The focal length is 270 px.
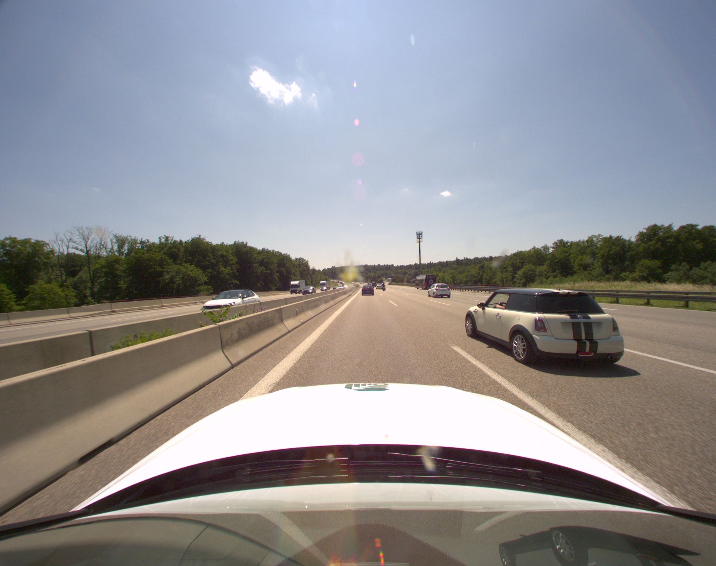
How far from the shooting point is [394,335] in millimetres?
7804

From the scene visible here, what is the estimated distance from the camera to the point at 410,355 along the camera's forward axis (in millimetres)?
5604

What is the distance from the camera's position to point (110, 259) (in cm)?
7973

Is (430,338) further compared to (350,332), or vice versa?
(350,332)

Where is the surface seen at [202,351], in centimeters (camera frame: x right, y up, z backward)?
(-258, -112, -431)

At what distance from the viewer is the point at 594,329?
3480mm

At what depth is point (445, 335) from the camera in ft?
24.8

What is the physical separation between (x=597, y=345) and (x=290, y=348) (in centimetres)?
565

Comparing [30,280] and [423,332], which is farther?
[30,280]

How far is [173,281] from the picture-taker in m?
70.6

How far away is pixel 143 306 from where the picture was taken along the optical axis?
93.6 feet

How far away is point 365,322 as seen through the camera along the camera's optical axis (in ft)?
34.0

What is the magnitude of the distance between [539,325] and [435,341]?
275cm

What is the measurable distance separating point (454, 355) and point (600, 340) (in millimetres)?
2490

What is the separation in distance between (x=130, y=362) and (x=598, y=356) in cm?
577

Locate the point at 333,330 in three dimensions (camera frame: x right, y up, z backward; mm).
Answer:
(-950, -1584, -8721)

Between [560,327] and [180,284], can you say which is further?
[180,284]

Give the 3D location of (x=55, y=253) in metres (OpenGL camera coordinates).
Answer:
(-90.59, 8.14, -78.90)

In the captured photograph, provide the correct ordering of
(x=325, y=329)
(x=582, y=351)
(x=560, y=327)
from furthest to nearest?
1. (x=325, y=329)
2. (x=560, y=327)
3. (x=582, y=351)

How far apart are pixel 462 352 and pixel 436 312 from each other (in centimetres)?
828

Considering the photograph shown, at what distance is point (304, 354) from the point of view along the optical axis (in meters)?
5.90

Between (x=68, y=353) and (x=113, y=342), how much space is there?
0.72 metres

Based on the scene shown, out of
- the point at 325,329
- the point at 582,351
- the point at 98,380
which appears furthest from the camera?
the point at 325,329
